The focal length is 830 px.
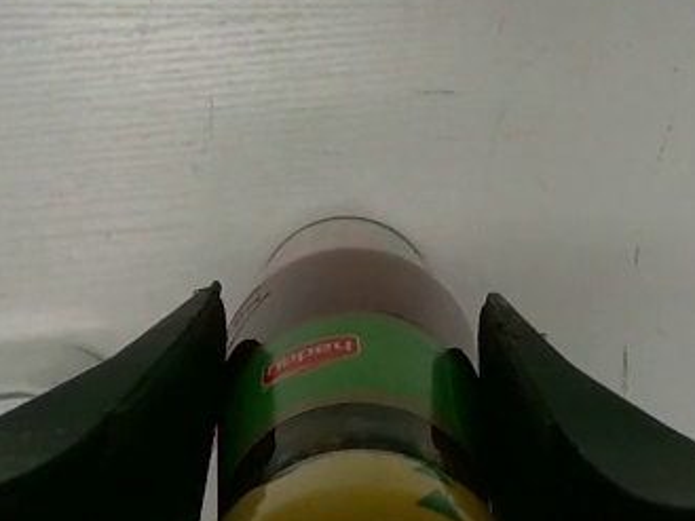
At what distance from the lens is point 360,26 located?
25.2 cm

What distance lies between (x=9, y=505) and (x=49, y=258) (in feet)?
0.660

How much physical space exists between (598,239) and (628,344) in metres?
0.037

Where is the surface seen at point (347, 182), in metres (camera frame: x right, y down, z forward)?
(0.000, -0.025, 0.258)

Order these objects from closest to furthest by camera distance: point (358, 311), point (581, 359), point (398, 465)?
point (398, 465) < point (358, 311) < point (581, 359)

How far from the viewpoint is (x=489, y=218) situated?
0.263m

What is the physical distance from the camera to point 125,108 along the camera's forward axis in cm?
25.1

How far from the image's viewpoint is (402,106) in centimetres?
25.6

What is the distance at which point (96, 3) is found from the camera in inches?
9.69

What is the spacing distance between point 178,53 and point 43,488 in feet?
0.649

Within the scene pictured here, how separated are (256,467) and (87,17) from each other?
0.626 feet

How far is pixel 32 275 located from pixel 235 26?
0.319 feet

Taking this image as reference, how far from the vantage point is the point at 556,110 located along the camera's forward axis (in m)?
0.260

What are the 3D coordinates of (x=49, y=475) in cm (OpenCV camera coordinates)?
(-2.6, 1.9, 7.4)

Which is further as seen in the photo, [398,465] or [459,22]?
[459,22]

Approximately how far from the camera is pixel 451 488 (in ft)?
0.263

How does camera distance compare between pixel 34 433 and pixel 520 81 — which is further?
pixel 520 81

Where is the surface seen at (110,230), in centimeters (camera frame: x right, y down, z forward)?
(-7.2, -0.9, 25.5)

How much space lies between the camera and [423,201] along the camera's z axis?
0.261m

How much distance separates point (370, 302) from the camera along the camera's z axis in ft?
0.413

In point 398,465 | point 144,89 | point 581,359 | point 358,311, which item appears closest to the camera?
point 398,465

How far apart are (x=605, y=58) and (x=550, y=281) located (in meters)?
0.074
